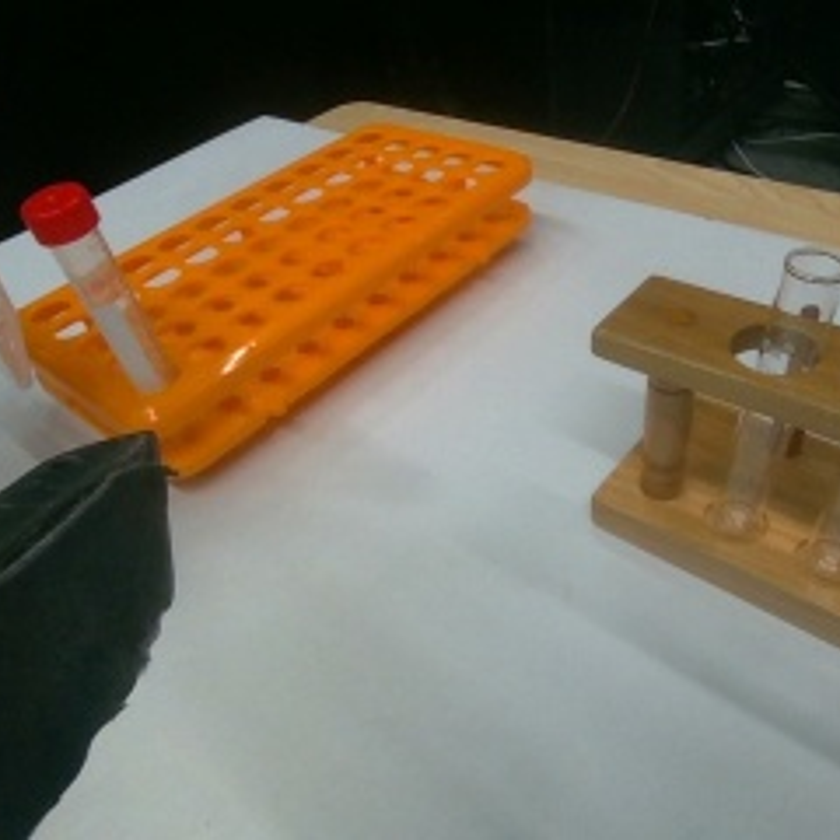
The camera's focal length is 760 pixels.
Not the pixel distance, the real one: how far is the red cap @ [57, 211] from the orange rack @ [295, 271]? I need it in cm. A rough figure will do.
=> About 12 centimeters
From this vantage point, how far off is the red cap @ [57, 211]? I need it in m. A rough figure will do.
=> About 0.23 meters
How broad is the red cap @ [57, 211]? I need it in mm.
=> About 21 millimeters
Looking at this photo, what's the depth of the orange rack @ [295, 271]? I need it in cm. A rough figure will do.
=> About 33 centimeters
